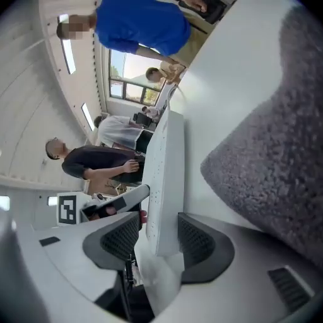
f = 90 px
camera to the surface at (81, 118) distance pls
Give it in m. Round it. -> 2.43 m
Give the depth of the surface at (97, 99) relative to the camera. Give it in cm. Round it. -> 309 cm
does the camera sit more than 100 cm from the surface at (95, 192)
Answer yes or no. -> Yes
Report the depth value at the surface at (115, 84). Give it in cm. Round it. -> 298 cm
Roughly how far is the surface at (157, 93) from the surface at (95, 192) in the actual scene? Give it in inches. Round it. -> 184 in
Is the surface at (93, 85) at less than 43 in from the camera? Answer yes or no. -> No
